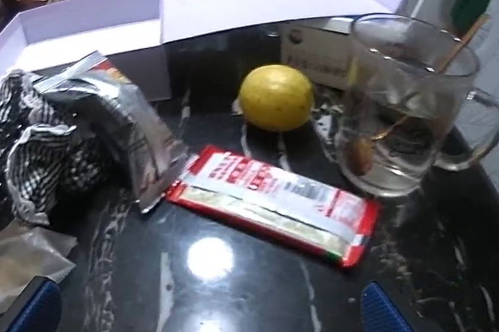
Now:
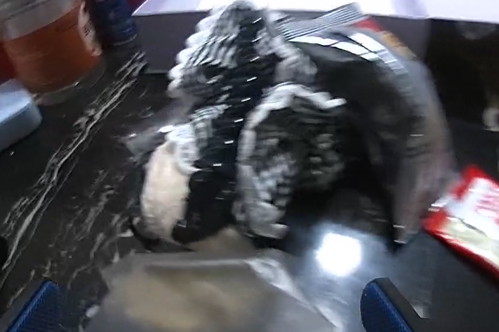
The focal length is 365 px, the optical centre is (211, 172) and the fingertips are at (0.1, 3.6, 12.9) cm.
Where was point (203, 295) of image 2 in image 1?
[0, 264]
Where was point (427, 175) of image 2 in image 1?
[151, 161]
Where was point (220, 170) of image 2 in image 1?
[1, 187]
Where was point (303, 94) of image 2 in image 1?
[42, 129]
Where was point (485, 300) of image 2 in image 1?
[222, 239]
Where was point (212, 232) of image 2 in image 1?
[4, 226]
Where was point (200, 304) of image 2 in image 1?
[0, 269]
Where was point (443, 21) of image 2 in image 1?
[180, 41]
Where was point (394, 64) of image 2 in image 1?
[111, 91]
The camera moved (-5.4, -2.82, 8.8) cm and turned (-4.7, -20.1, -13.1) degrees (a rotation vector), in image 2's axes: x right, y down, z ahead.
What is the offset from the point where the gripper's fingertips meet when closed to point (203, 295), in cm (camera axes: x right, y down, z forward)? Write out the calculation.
Same point in image 1: (0, 264)
Lens distortion: noticeable, but triangulation still works here
Without the rotation = (0, 264) rotated by (4.7, 20.1, 13.1) degrees = (138, 194)
Shift in y = 194 − 295 = -101 px
Pixels from centre = 194 − 172 = 22 px
Depth = (focal length × move down − pixels from centre × move ahead) ÷ shift = (365 × (-2.82) − 22 × 8.8) ÷ (-101) = (-1029.3 − 193.6) ÷ (-101) = -1222.9 ÷ (-101) = 12.1 cm
Right of the camera ≈ -0.3 cm
Down from the camera ≈ 4.3 cm
Offset = (right, down, depth) − fingertips = (-0.3, 4.3, 12.1) − (0.1, 3.6, 12.9) = (-0.4, 0.7, -0.8) cm
Between the fingers? yes
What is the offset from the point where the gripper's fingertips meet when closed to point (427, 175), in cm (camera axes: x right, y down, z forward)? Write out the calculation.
Same point in image 1: (151, 161)
Lens distortion: too large to triangulate
Depth ≈ 15.3 cm
Right of the camera ≈ 10.3 cm
Down from the camera ≈ 0.2 cm
Offset = (right, down, depth) − fingertips = (10.3, 0.2, 15.3) − (0.1, 3.6, 12.9) = (10.2, -3.4, 2.4) cm
Between the fingers? no
